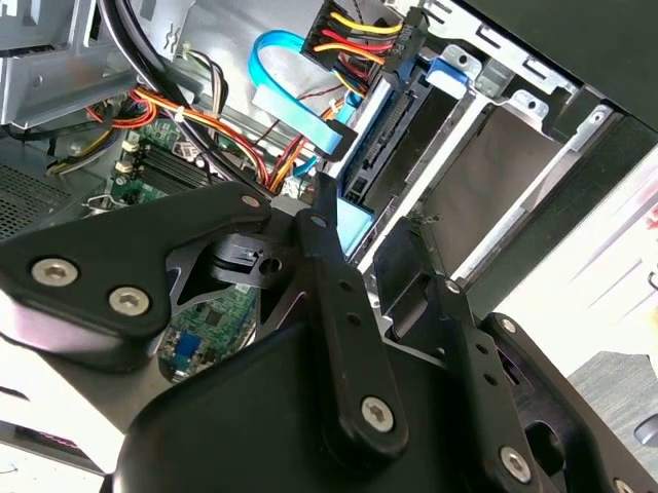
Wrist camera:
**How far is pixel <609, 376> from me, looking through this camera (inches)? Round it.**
The depth is 63 in.

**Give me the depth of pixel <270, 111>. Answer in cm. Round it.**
Roughly 15 cm from the viewpoint.

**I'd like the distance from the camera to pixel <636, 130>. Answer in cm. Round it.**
Its depth is about 16 cm.

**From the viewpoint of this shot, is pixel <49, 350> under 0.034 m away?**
No.

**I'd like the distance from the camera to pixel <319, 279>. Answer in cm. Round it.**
That's 9 cm.

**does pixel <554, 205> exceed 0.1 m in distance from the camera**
Yes.

